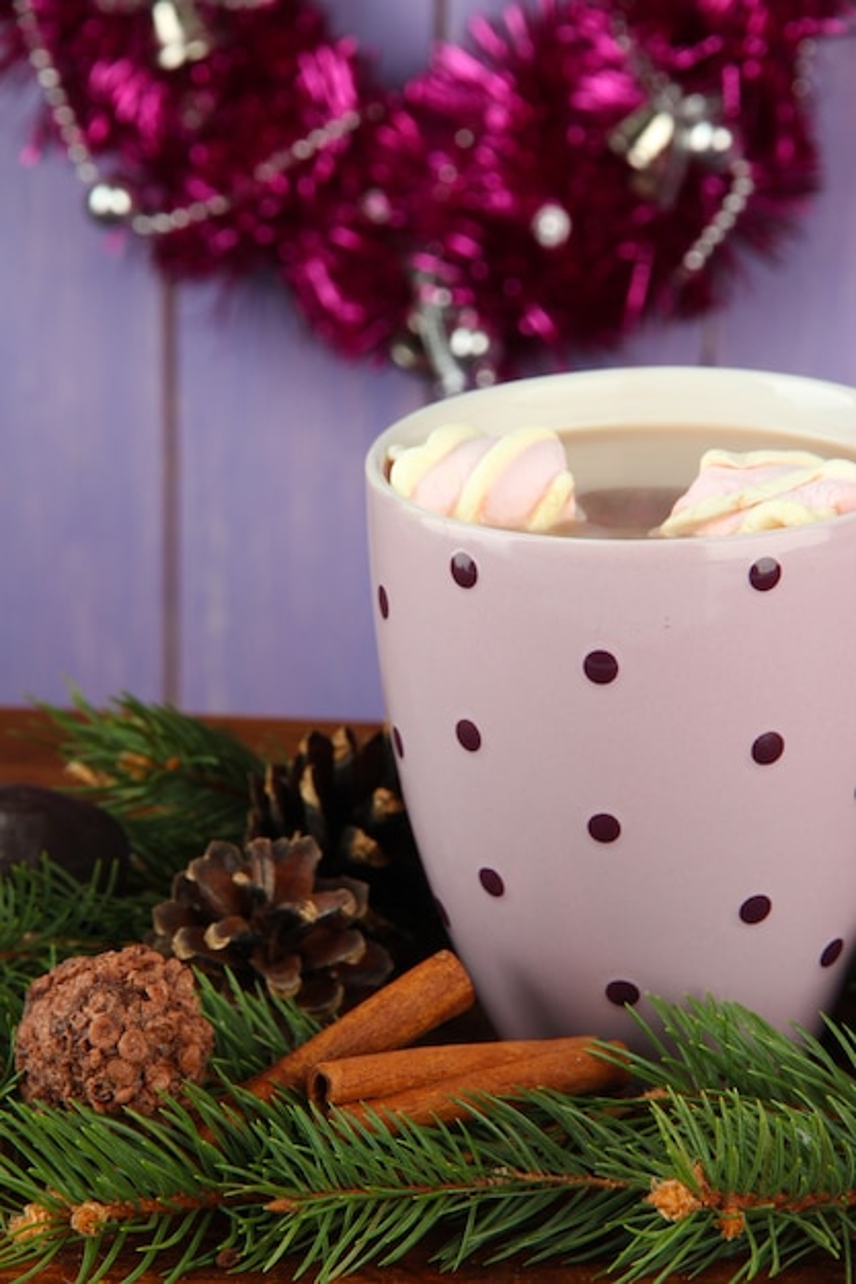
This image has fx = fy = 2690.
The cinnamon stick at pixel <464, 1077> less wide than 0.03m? Yes.
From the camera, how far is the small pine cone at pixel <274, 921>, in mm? 472mm.
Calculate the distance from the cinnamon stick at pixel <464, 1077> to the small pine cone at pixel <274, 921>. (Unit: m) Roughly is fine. 0.05m.
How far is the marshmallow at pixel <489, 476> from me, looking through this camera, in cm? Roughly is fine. 44cm.
